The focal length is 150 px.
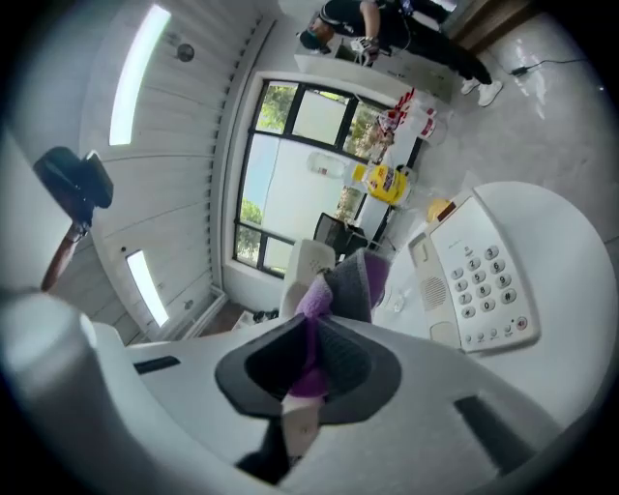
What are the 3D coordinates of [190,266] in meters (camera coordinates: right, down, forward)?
(-2.273, 0.444, 2.241)

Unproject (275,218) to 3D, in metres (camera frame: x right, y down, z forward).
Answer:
(-0.690, -0.450, 2.689)

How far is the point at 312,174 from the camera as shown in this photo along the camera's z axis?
226.8 cm

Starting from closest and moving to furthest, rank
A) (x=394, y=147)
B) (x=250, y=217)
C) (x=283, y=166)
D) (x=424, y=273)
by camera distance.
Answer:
(x=424, y=273) < (x=394, y=147) < (x=283, y=166) < (x=250, y=217)

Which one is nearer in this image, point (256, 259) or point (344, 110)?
point (344, 110)

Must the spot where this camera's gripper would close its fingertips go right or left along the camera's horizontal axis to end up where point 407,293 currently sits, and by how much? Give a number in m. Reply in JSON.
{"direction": "right", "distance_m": 0.237}

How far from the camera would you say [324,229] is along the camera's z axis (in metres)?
2.068

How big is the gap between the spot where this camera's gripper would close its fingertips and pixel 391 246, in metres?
1.928

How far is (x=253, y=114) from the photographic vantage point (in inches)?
75.40

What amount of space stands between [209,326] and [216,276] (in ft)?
3.805

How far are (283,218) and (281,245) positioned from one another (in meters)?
0.572

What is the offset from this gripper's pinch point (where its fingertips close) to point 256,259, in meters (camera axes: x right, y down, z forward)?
(-1.233, 0.331, 3.055)

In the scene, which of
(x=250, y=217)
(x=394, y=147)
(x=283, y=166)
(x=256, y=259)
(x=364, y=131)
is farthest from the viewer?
(x=256, y=259)

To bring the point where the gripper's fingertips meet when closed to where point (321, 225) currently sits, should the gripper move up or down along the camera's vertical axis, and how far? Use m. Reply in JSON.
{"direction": "up", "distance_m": 0.297}

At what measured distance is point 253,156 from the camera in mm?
2284

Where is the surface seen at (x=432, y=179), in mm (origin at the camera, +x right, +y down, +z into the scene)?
(1260, -659, 1182)

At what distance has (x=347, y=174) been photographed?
161.1 centimetres

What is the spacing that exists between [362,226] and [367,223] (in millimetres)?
83

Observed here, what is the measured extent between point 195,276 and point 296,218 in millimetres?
2370

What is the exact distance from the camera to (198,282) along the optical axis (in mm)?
2599

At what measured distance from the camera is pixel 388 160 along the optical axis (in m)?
1.666

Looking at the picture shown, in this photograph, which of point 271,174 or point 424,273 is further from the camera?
point 271,174

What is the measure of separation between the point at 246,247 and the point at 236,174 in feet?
5.128

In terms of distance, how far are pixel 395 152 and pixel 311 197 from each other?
1448mm

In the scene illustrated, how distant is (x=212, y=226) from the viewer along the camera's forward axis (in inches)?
97.69

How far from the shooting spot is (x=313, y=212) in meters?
2.520

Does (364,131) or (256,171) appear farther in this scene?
(256,171)
